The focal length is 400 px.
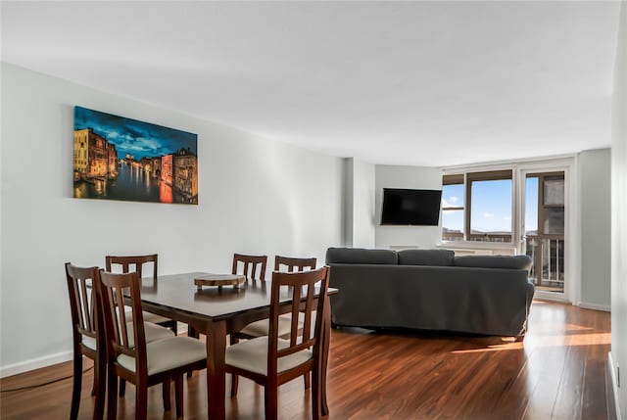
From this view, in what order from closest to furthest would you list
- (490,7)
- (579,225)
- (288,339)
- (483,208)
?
(490,7)
(288,339)
(579,225)
(483,208)

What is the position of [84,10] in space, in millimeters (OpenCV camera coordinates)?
(-1272, -1112, 2221)

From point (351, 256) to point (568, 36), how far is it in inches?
107

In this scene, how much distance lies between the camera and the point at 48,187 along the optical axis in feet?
10.6

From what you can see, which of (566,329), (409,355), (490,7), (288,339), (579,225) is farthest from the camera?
(579,225)

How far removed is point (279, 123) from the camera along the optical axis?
4.69 meters

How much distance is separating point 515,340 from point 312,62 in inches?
133

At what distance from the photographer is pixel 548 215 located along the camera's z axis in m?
6.70

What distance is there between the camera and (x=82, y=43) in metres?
2.64

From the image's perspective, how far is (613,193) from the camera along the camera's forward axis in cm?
296

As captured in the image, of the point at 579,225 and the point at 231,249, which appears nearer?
the point at 231,249

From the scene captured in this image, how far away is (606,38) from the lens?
2457 millimetres

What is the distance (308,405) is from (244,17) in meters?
2.43

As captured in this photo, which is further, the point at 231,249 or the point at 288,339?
the point at 231,249

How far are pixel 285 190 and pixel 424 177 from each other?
3399 mm

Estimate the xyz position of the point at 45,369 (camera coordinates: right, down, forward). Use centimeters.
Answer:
(-213, 127, 317)

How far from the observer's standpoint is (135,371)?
2.03m

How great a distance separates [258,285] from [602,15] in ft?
8.81

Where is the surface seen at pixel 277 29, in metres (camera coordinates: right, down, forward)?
(-0.22, -1.09, 2.42)

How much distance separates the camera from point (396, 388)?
2902 millimetres

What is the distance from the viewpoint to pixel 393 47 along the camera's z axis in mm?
2631

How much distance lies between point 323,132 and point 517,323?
3.07 m
